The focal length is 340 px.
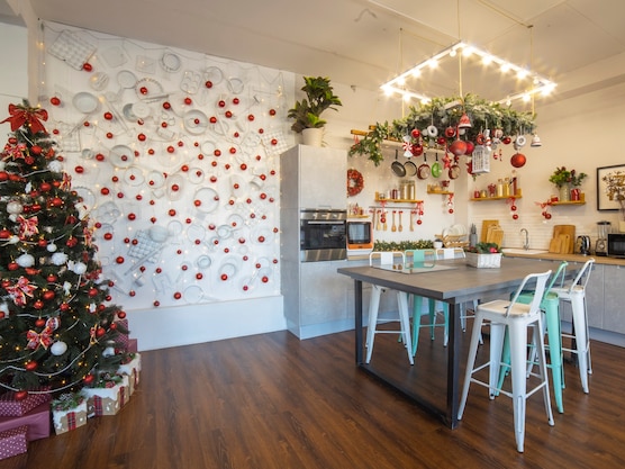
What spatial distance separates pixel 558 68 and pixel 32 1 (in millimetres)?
5138

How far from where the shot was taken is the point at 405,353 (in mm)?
3273

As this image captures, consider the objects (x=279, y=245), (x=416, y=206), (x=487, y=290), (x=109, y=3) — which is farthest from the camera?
(x=416, y=206)

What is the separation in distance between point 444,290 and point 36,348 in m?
2.47

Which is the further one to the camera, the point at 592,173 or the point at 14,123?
the point at 592,173

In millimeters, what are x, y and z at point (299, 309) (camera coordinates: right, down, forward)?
(-136, 822, 3719)

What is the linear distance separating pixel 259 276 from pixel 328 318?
0.96 meters

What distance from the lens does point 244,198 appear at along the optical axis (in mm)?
3932

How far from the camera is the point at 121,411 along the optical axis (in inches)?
94.1

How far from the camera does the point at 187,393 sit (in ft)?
8.59

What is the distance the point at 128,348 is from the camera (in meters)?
2.91

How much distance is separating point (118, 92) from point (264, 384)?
10.0 ft

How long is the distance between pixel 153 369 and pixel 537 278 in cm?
308

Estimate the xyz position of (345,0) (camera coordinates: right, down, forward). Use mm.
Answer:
(270, -1876, 2722)

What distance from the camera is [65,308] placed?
7.24 feet

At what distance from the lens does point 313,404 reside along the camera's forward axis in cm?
240

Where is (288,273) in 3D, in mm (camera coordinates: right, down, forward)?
(-276, 459, 3982)

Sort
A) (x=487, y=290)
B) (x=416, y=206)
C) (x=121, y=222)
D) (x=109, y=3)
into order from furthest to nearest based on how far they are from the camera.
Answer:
(x=416, y=206) → (x=121, y=222) → (x=109, y=3) → (x=487, y=290)

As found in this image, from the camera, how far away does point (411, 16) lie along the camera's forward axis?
2.90 m

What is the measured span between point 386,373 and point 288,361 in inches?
35.5

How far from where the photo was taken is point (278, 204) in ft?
13.6

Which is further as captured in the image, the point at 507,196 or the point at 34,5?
the point at 507,196

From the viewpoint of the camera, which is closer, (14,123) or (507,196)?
(14,123)
